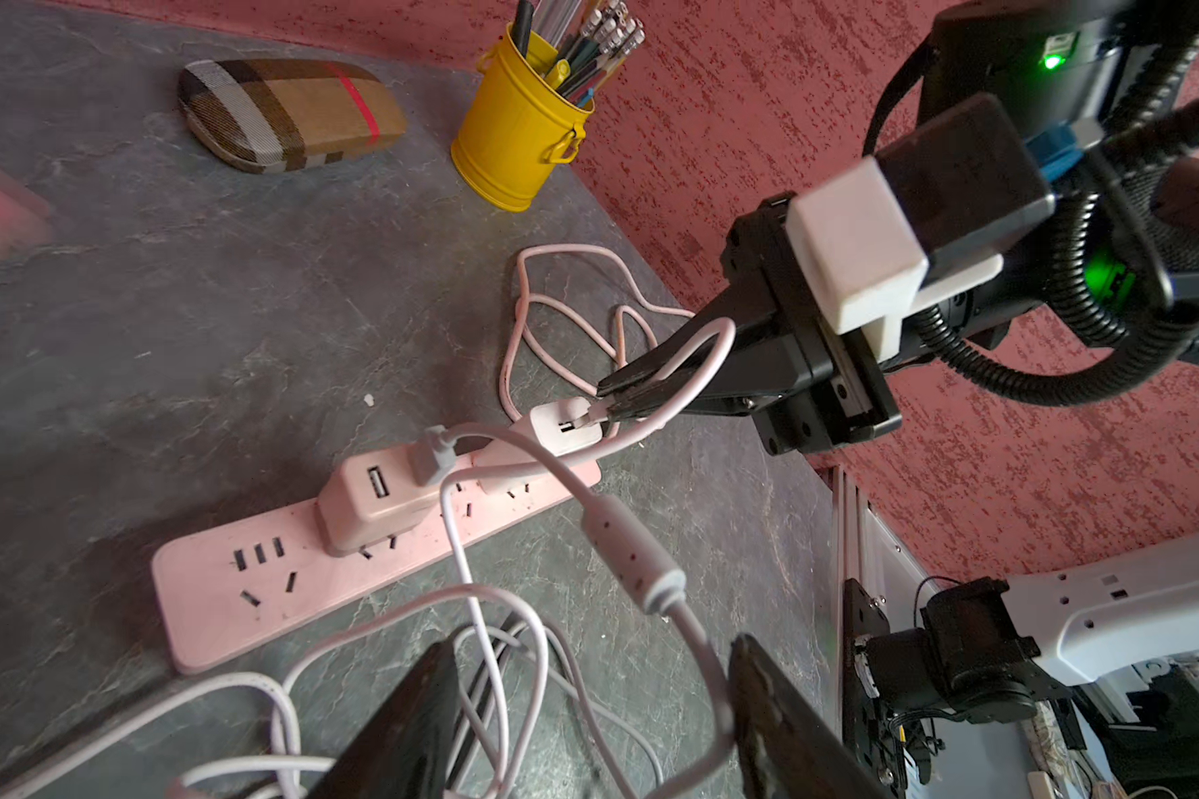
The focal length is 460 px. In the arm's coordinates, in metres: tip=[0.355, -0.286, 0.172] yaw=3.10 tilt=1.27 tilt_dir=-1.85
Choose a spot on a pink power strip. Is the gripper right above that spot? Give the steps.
Pink power strip: pixel (247, 580)
Where the gripper would land: (362, 746)
Error right in the image ~ -0.065 m
Error up in the image ~ 0.041 m
Image right, in the arm's axes = (cos(yaw), sin(yaw)) = (cos(3.10), sin(3.10)) = (-0.999, 0.042)
Image up, in the arm's axes = (-sin(yaw), cos(yaw)) = (-0.042, -0.999)
Move = error right * image right + error up * image up = -0.065 * (-0.999, 0.042) + 0.041 * (-0.042, -0.999) = (0.063, -0.044) m
Target = tip + move = (0.355, -0.286) + (0.063, -0.044) = (0.418, -0.330) m
Distance to move = sqrt(0.063**2 + (-0.044)**2) = 0.077 m
Lined up (within 0.02 m)? 0.077 >= 0.02, so no
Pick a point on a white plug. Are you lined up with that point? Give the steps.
White plug: pixel (553, 426)
Where the gripper would land: (362, 746)
Error right in the image ~ 0.029 m
Error up in the image ~ 0.118 m
Image right, in the arm's axes = (cos(yaw), sin(yaw)) = (cos(3.10), sin(3.10)) = (-0.999, 0.042)
Image up, in the arm's axes = (-sin(yaw), cos(yaw)) = (-0.042, -0.999)
Move = error right * image right + error up * image up = 0.029 * (-0.999, 0.042) + 0.118 * (-0.042, -0.999) = (-0.034, -0.117) m
Target = tip + move = (0.355, -0.286) + (-0.034, -0.117) = (0.321, -0.403) m
Distance to move = sqrt((-0.034)**2 + (-0.117)**2) = 0.122 m
Lined up (within 0.02 m)? 0.122 >= 0.02, so no
